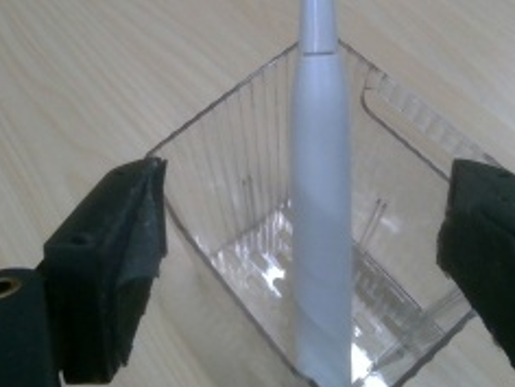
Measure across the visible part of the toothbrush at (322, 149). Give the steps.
Physical span ≈ 2.3 cm
Endpoints: (290, 150), (349, 149)
Span in the image = √((349 − 290)² + (150 − 149)²) = 59 px
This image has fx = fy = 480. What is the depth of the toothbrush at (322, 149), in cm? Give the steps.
Depth = focal length × physical span / span in the image = 480 × 2.3 / 59 = 18.7 cm
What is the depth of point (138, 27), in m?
0.359
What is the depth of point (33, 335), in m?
0.056
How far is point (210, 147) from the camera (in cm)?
19.4
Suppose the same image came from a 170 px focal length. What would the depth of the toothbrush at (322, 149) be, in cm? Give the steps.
Depth = focal length × physical span / span in the image = 170 × 2.3 / 59 = 6.6 cm
